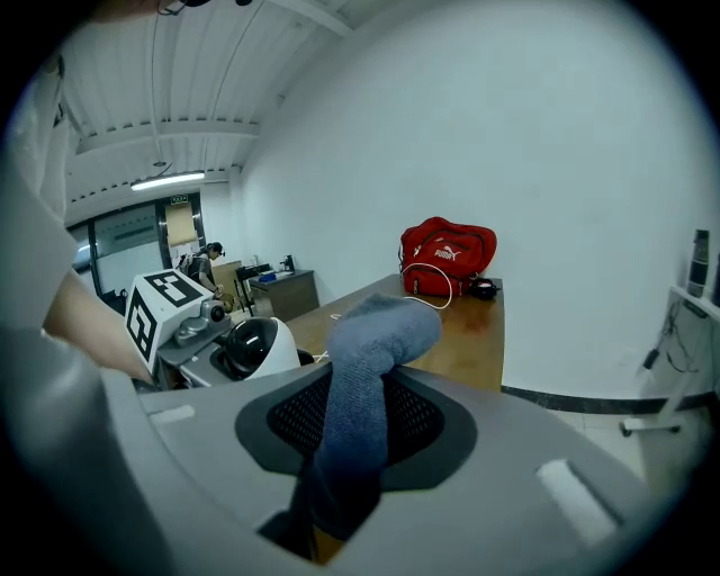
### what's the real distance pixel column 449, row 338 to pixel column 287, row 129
2236 mm.

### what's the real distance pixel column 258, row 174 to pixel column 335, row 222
1898 mm.

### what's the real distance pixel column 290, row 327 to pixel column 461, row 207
862 mm.

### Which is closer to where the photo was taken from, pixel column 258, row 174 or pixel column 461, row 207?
Pixel column 461, row 207.

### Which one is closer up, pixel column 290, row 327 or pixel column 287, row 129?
Pixel column 290, row 327.

